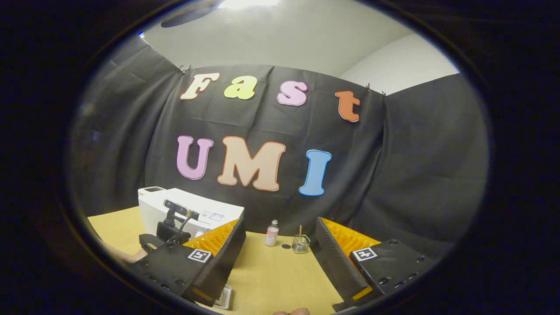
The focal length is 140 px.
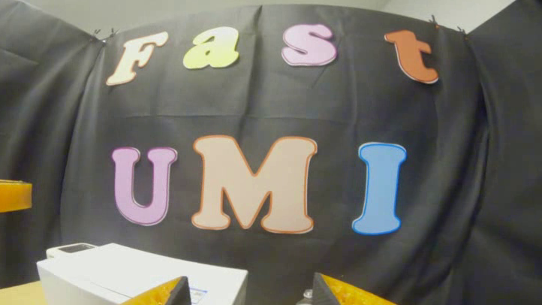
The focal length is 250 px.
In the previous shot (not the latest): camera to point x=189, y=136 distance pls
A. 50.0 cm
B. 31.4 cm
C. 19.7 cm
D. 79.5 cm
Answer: D.
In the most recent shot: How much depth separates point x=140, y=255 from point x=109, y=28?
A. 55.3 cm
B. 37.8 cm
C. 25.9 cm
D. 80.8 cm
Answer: A.
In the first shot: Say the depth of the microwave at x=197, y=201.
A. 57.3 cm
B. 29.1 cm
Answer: A.
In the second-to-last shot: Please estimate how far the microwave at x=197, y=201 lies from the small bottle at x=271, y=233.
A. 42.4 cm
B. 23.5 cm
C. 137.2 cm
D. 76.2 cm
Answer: A.
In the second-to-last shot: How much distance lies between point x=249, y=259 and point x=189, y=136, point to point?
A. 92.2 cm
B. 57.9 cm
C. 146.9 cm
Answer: A.
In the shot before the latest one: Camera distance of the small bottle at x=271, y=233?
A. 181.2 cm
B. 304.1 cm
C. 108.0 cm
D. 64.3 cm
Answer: D.
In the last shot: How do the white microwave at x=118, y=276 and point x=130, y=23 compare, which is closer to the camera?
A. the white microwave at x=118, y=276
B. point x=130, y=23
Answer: A.
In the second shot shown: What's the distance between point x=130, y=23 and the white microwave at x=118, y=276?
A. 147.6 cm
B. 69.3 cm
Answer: A.
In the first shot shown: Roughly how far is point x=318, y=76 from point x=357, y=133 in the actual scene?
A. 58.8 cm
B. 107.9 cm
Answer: A.
